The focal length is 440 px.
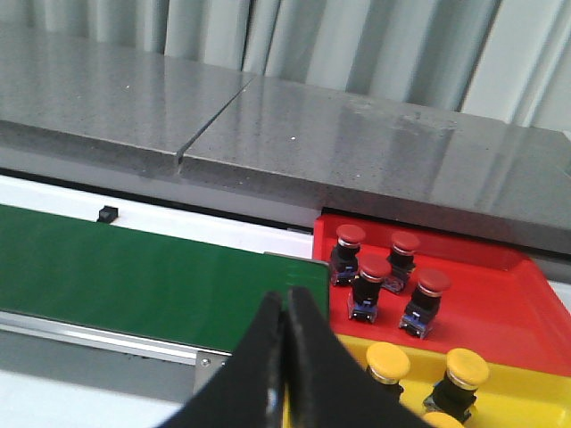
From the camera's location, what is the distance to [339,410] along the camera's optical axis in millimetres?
65

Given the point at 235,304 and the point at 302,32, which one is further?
the point at 302,32

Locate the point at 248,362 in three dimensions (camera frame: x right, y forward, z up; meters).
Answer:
(-0.006, 0.080, -0.029)

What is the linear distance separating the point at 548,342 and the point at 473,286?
11.2cm

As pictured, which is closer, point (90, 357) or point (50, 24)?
point (90, 357)

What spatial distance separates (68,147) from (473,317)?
60.8cm

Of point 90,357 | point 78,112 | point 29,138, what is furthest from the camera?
point 78,112

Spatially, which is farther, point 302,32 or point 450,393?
point 302,32

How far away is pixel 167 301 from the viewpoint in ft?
1.332

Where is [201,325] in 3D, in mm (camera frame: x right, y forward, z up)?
(-71, 386, -107)

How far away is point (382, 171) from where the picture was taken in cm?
70.3

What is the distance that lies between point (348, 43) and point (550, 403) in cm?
93.1

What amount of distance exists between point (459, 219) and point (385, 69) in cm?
66.7

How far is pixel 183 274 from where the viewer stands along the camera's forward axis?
443 millimetres

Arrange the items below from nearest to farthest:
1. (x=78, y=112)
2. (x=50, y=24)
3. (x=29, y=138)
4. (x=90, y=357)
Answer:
(x=90, y=357) → (x=29, y=138) → (x=78, y=112) → (x=50, y=24)

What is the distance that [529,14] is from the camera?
1044 mm

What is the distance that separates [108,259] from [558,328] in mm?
530

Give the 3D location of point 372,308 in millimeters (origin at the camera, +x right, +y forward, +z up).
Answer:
(104, 510, -122)

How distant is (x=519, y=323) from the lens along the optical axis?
0.562 metres

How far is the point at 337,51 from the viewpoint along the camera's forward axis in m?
1.165

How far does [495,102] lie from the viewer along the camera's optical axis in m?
1.145

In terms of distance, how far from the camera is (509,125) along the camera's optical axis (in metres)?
1.121

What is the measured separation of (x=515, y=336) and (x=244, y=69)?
3.047 ft
